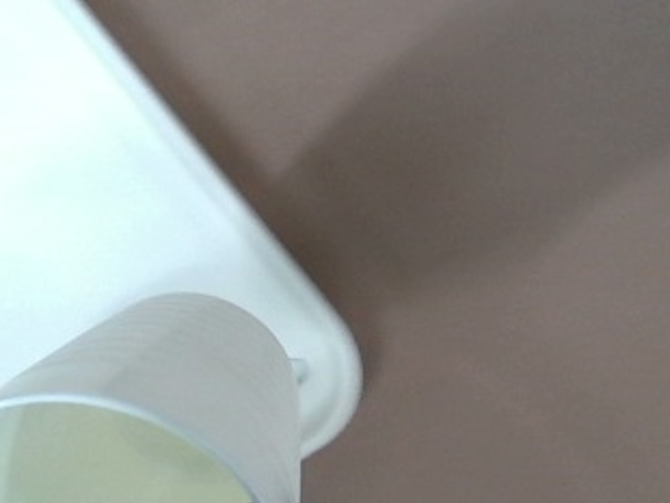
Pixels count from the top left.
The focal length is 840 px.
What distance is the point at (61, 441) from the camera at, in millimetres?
207
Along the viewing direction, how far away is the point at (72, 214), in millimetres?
281
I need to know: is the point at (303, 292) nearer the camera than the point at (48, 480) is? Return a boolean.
False
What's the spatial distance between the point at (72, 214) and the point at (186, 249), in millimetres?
40
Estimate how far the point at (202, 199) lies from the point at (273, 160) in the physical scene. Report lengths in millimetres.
27
